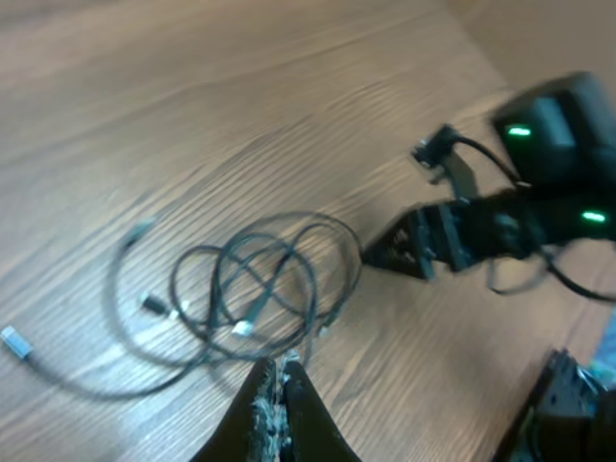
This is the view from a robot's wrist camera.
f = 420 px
[request] Pixel (497, 121) — depth? Use inches.
[reply] I'd estimate 12.9 inches.
[request] Which is farther away in this picture, pixel (406, 136) or pixel (55, 27)?
[reply] Pixel (406, 136), by depth.
[request] Give me the depth of pixel (188, 159). Use inches.
[reply] It's about 18.9 inches away.
[request] i need the depth for pixel (603, 148)
Use inches.
[reply] 11.7 inches.
[request] Check whether pixel (132, 385) lies at a greater depth than pixel (472, 291).
[reply] no
[request] What is the true 3D distance from pixel (603, 148) to pixel (406, 136)? Use inches.
[reply] Just about 15.3 inches.
[request] Tell me the distance between pixel (497, 121) and pixel (188, 159). Use inches.
[reply] Best guess: 12.7 inches.
